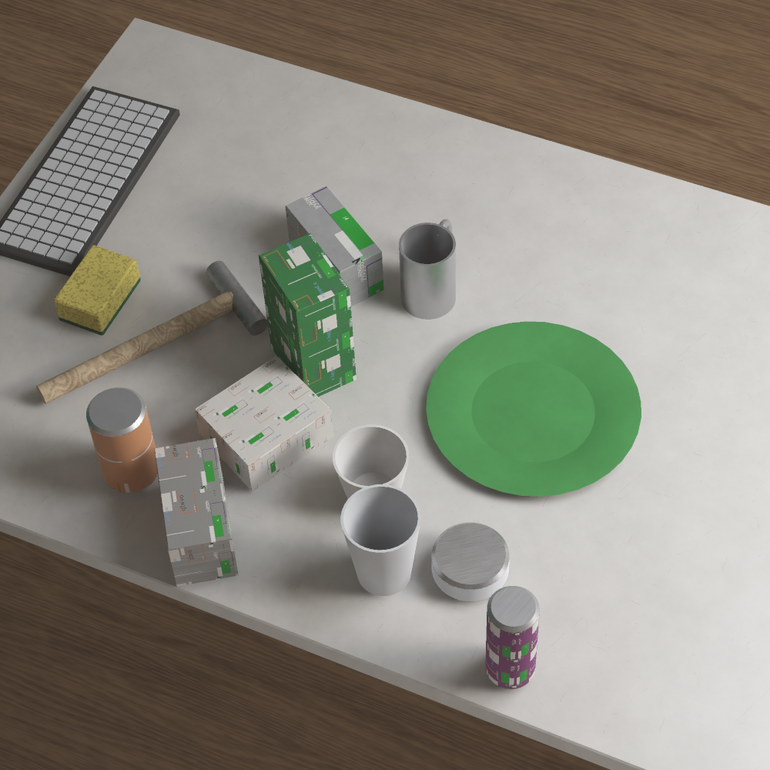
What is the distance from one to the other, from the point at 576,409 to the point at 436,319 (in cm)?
21.4

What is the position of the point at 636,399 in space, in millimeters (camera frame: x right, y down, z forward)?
(293, 17, 2122)

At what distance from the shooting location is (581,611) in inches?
77.78

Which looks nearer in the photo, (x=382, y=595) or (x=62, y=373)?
(x=382, y=595)

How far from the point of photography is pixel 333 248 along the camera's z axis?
219.3 centimetres

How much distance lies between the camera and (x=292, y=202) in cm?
223.9

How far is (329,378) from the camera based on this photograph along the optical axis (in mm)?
2139

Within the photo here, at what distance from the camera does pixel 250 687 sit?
286.9 cm

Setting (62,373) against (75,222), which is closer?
(62,373)

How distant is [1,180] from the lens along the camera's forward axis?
352.7cm

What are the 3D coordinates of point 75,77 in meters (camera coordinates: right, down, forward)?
(-0.628, -0.623, 3.688)

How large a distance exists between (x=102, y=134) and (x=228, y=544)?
69.6 centimetres

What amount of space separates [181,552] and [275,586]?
11.8cm

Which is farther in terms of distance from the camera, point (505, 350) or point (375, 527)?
point (505, 350)

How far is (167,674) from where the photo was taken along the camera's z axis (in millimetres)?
2887

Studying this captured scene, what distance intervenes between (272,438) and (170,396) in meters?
0.171

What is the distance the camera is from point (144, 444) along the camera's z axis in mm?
2028
